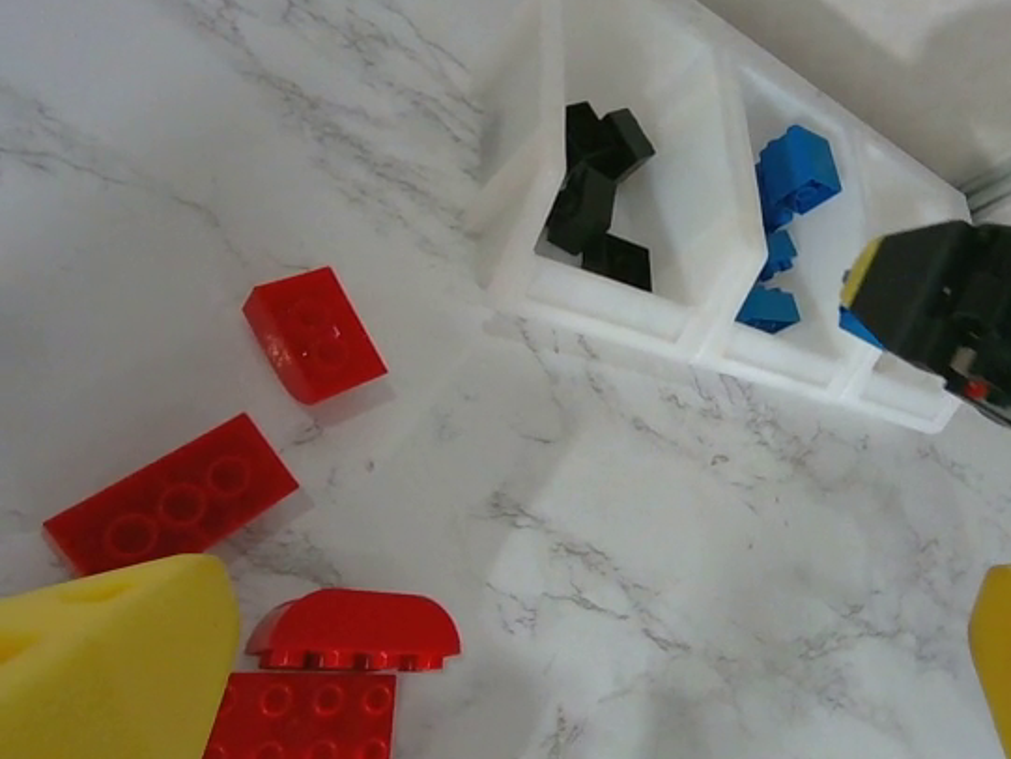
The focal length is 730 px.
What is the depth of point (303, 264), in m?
0.302
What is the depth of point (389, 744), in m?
0.239
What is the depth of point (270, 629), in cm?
22.6
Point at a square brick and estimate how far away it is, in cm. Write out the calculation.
Position in the image: (314, 333)
Endpoints: (281, 281), (343, 392)
Size in the image = √((343 - 281)² + (392 - 281)²) = 127 px
Physical size ≈ 4.7 cm
Distance = focal length × physical size / size in the image = 730 × 4.7 / 127 = 27.0 cm
